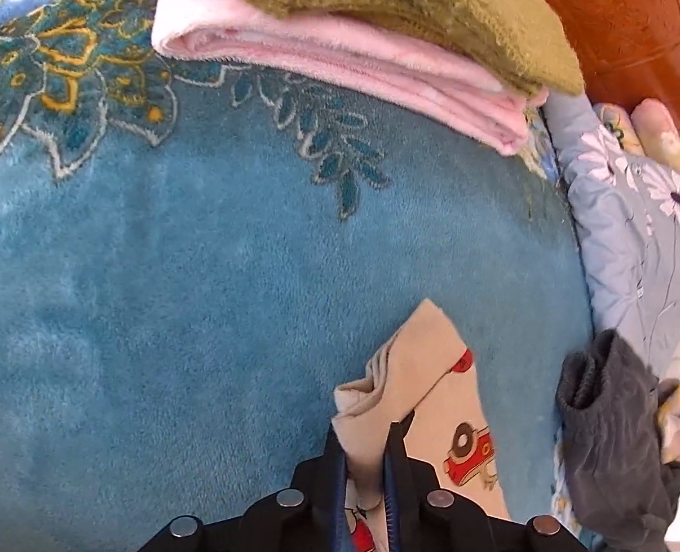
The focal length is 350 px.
Next: depth of the pale blue flowered quilt near column 641, row 235 minus depth of the blue patterned blanket near column 156, row 308. (Unit: mm) 350 millimetres.
How do pixel column 124, row 445 and the cream trousers near column 427, row 382 compare, which is closer to the camera? Pixel column 124, row 445.
How far from the camera would you say pixel column 229, row 333 is in mm? 117 millimetres.
What's nearer the camera in this picture, pixel column 433, row 279 or pixel column 451, row 447? Pixel column 451, row 447.
How far is pixel column 301, row 213 from where the picture was taken in mm? 147 millimetres.
I want to know how far pixel column 235, row 117 is from the camera. (Unit: mm) 138 millimetres.
For this image, determine the depth of pixel column 372, row 461. (Unit: mm) 100 millimetres.
